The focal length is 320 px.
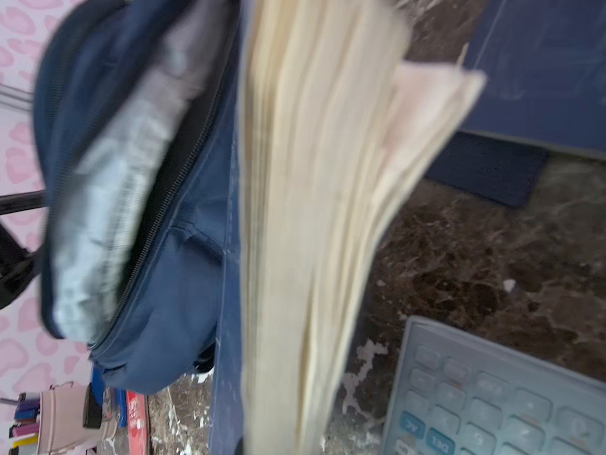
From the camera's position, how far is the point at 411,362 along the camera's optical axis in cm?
16.0

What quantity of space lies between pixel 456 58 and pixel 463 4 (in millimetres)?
26

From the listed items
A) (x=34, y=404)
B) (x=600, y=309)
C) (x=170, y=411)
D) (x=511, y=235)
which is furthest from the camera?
(x=34, y=404)

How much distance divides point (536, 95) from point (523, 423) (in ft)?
0.405

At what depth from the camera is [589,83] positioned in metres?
0.137

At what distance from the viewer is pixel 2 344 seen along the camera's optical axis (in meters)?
0.577

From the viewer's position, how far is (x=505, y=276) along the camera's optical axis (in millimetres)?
153

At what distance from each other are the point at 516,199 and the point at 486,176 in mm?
16

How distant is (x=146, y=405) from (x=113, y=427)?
0.161m

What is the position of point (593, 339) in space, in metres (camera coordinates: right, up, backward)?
(0.108, -0.040, -0.132)

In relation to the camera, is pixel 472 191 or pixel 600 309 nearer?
pixel 600 309

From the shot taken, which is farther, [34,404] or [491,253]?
[34,404]

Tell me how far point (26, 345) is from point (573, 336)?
2.841 ft

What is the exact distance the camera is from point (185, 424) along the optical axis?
33.7 centimetres

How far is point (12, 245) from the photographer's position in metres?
0.198

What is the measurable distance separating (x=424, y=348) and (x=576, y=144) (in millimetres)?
97

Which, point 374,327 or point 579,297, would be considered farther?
point 374,327

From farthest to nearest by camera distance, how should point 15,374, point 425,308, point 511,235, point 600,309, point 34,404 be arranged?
1. point 15,374
2. point 34,404
3. point 425,308
4. point 511,235
5. point 600,309

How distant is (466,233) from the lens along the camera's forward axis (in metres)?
0.167

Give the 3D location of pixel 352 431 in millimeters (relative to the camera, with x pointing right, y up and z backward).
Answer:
(29, -117, -193)

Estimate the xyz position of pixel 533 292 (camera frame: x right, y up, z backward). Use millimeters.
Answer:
(96, -26, -146)

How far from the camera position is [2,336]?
580 millimetres

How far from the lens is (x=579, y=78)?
14.0 cm
